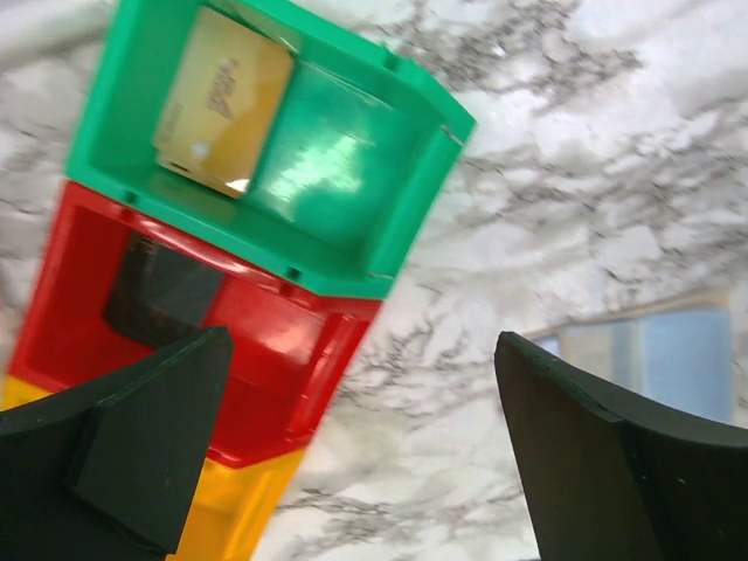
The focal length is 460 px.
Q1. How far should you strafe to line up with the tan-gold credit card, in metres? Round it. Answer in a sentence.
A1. Seen from the wrist camera, the tan-gold credit card is offset from the fingertips by 0.08 meters left.

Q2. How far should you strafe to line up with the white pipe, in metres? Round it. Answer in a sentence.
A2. Seen from the wrist camera, the white pipe is offset from the fingertips by 0.19 meters left.

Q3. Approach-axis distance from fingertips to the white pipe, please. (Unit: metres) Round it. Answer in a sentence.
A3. Counting only the direction the gripper points, the white pipe is ahead of the jaw tips by 0.19 meters.

